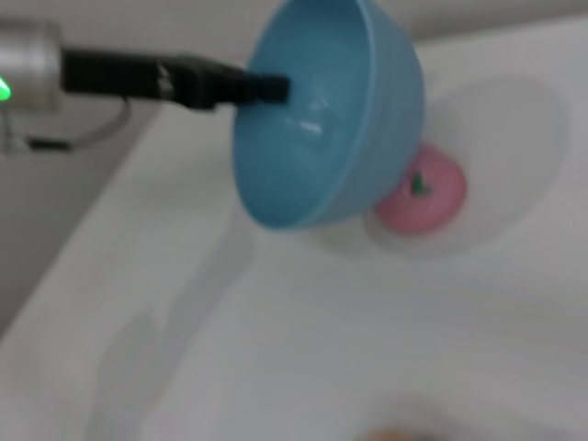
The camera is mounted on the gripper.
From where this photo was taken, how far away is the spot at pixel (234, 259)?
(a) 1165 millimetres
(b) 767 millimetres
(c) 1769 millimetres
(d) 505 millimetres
d
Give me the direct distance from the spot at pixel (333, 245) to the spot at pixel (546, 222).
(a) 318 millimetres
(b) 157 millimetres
b
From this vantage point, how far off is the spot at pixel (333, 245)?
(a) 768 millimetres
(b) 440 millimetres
b
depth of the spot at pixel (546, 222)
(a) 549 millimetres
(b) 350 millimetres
b
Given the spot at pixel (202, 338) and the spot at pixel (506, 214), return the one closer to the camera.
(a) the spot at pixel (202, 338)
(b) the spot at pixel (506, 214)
b
